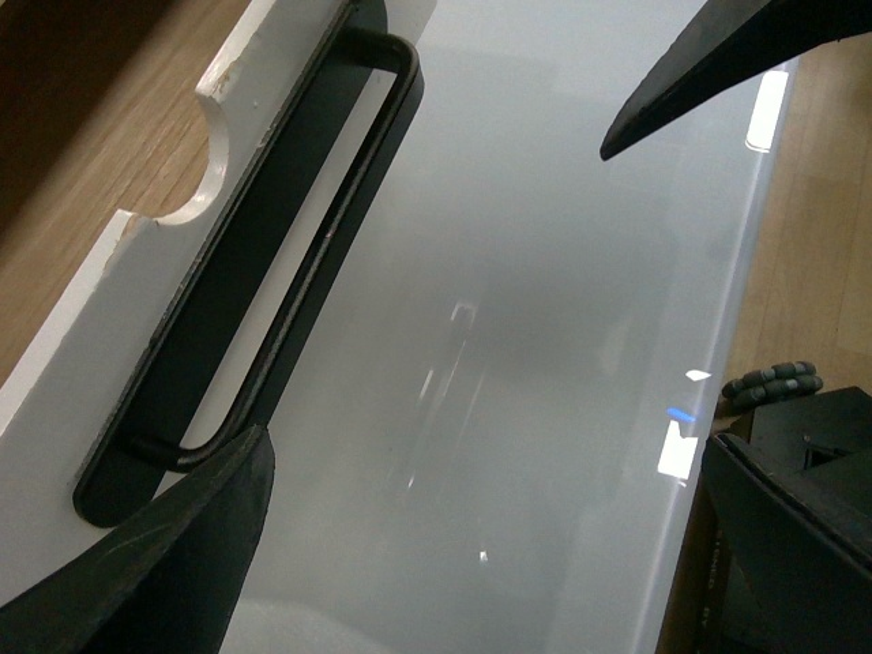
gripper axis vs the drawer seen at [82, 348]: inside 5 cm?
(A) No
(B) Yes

A

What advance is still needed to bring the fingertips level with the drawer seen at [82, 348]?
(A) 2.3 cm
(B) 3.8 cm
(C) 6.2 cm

B

